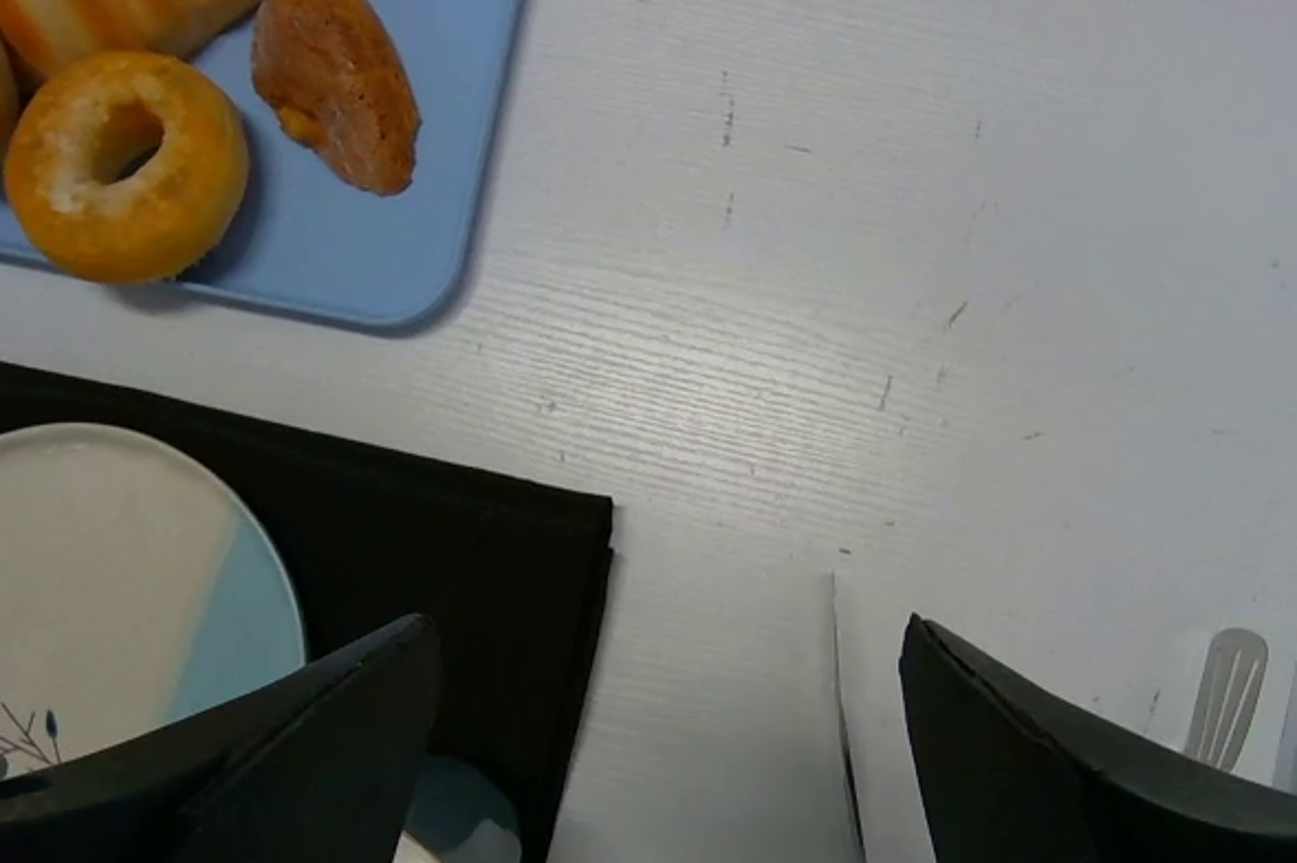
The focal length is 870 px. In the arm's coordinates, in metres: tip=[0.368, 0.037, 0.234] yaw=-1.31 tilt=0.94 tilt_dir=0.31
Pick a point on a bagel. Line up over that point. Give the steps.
Bagel: at (111, 225)
Where the gripper would land: (727, 609)
Error right in the image ≈ -0.245 m
Error up in the image ≈ 0.151 m
Image right, in the arm's axes = (cos(yaw), sin(yaw)) = (cos(-1.31), sin(-1.31)) = (0.258, -0.966)
Image up, in the arm's axes = (-sin(yaw), cos(yaw)) = (0.966, 0.258)
Move = error right * image right + error up * image up = -0.245 * (0.258, -0.966) + 0.151 * (0.966, 0.258) = (0.083, 0.276) m
New position = tip + move = (0.368, 0.037) + (0.083, 0.276) = (0.451, 0.313) m
Distance to move = sqrt(0.083^2 + 0.276^2) = 0.288 m
Lined up before the move (within 0.02 m)? 0.288 >= 0.02, so no
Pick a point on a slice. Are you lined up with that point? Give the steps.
Slice: at (331, 71)
Where the gripper would land: (727, 609)
Error right in the image ≈ -0.166 m
Error up in the image ≈ 0.224 m
Image right, in the arm's axes = (cos(yaw), sin(yaw)) = (cos(-1.31), sin(-1.31)) = (0.258, -0.966)
Image up, in the arm's axes = (-sin(yaw), cos(yaw)) = (0.966, 0.258)
Move = error right * image right + error up * image up = -0.166 * (0.258, -0.966) + 0.224 * (0.966, 0.258) = (0.174, 0.218) m
New position = tip + move = (0.368, 0.037) + (0.174, 0.218) = (0.542, 0.255) m
Distance to move = sqrt(0.174^2 + 0.218^2) = 0.279 m
Lined up (within 0.02 m)? 0.279 >= 0.02, so no
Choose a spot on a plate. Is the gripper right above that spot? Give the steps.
Plate: at (148, 606)
Where the gripper would land: (727, 609)
Error right in the image ≈ -0.250 m
Error up in the image ≈ -0.002 m
Image right, in the arm's axes = (cos(yaw), sin(yaw)) = (cos(-1.31), sin(-1.31)) = (0.258, -0.966)
Image up, in the arm's axes = (-sin(yaw), cos(yaw)) = (0.966, 0.258)
Move = error right * image right + error up * image up = -0.250 * (0.258, -0.966) + (-0.002) * (0.966, 0.258) = (-0.066, 0.241) m
New position = tip + move = (0.368, 0.037) + (-0.066, 0.241) = (0.302, 0.278) m
Distance to move = sqrt((-0.066)^2 + 0.241^2) = 0.250 m
Lined up (within 0.02 m)? 0.250 >= 0.02, so no
